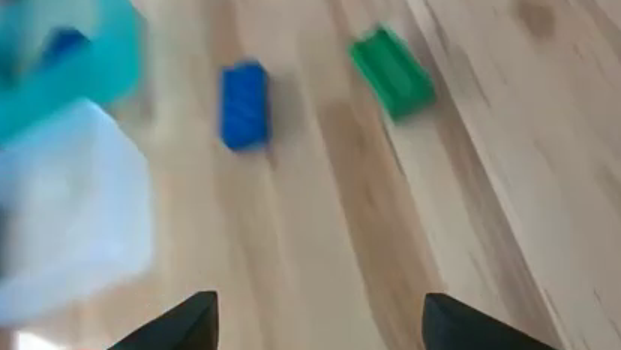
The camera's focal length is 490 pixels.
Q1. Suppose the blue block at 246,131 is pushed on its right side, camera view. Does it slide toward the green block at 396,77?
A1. No.

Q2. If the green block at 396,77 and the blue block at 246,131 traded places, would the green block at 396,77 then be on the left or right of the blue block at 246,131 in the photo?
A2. Left.

